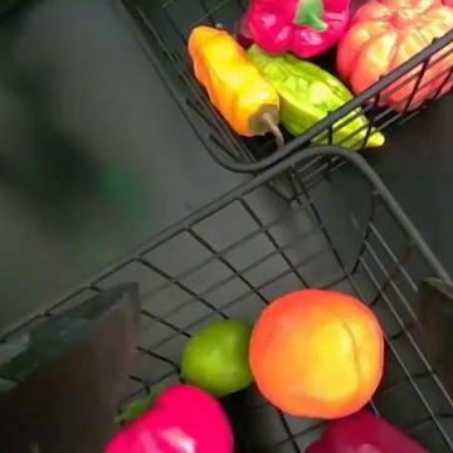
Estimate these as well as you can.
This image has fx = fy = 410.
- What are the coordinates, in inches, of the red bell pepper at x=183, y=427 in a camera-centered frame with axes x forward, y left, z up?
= (8.4, 1.3, -4.1)
